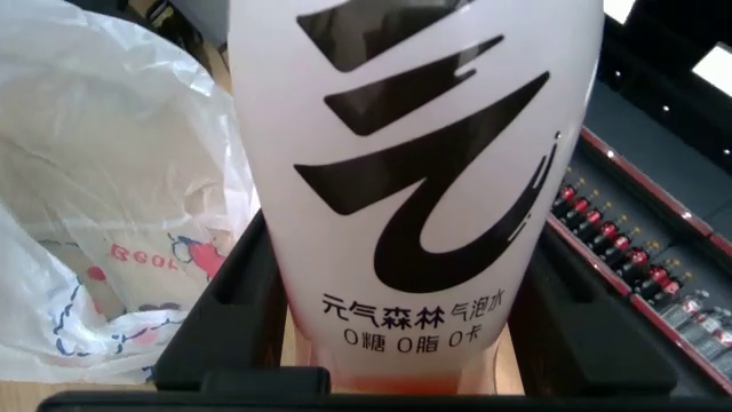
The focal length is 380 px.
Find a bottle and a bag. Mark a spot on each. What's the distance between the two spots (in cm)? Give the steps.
Bottle: at (679, 313), depth ~ 143.6 cm
Bag: at (130, 205), depth ~ 34.0 cm
Gap in the image plane ~ 148.0 cm
Depth gap = 143.6 - 34.0 = 109.6 cm
Distance = sqrt(gap in the image plane**2 + depth gap**2) = sqrt(148.0**2 + 109.6**2) = 184.2 cm
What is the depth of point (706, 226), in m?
1.564
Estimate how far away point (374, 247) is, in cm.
6.9
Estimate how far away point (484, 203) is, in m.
0.066
